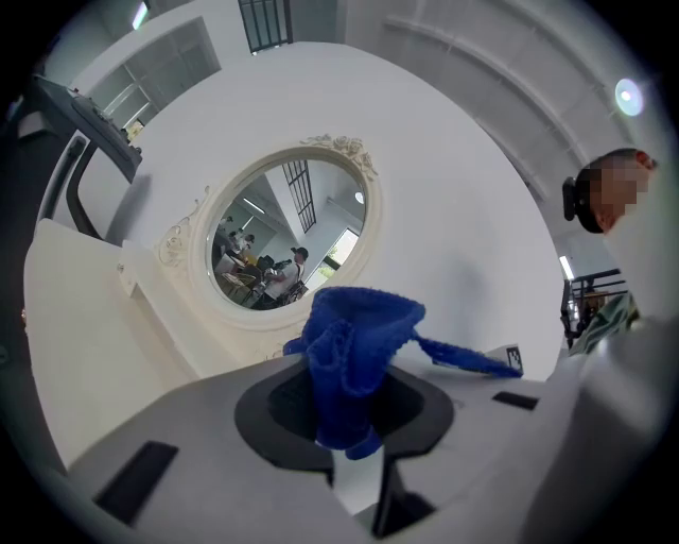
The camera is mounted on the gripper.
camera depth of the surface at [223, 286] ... 41.4 cm.
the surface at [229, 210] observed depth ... 47.2 cm.
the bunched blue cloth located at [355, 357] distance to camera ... 8.0 cm.
